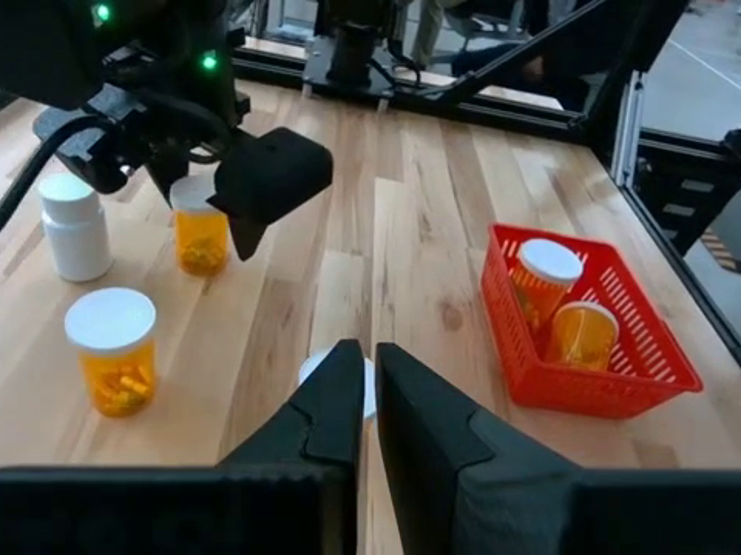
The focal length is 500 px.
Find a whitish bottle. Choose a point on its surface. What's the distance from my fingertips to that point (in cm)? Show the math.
Where the fingertips would meet: at (374, 368), depth ≈ 11.0 cm
Whitish bottle: at (74, 225), depth ≈ 33.6 cm
Ahead = object depth − fingertip depth = 33.6 − 11.0 = 22.6 cm
Right of the fingertips ≈ -18.1 cm
Down from the fingertips ≈ -5.6 cm
Total distance = √(ahead² + right² + down²) = √(22.6² + (-18.1)² + (-5.6)²) = 29.5 cm
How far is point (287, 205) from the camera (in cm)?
27.0
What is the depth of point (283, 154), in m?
0.273
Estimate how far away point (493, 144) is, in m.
0.669
